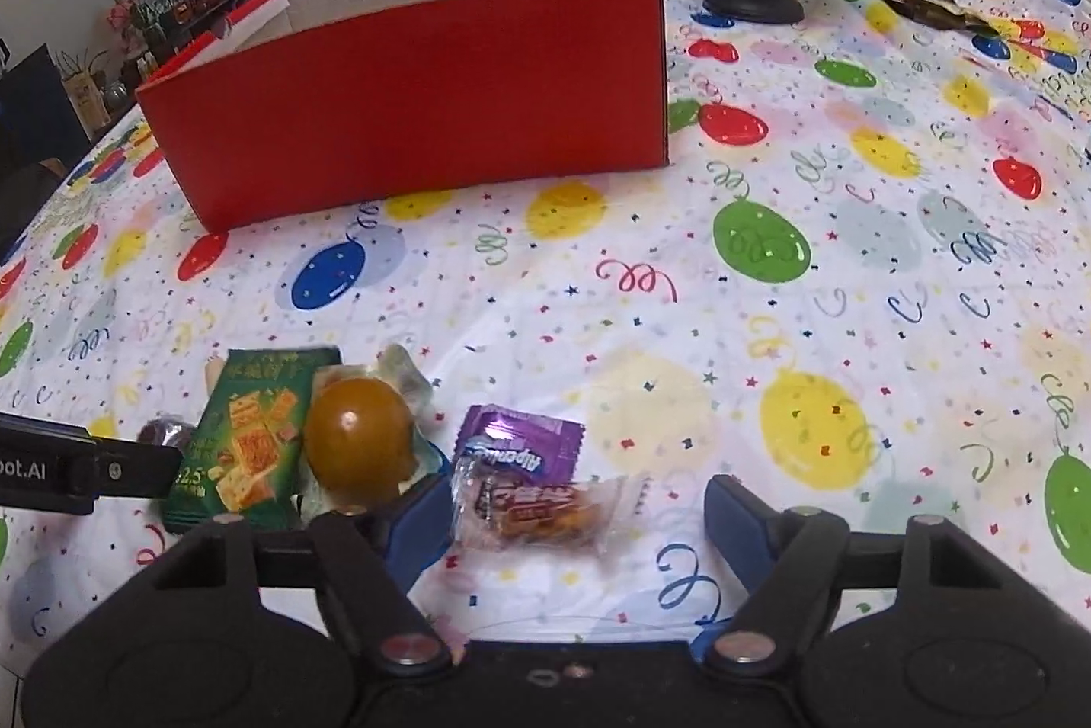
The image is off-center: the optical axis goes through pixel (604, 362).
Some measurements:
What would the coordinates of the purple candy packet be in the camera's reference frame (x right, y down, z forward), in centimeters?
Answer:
-1.6, 3.0, 18.0
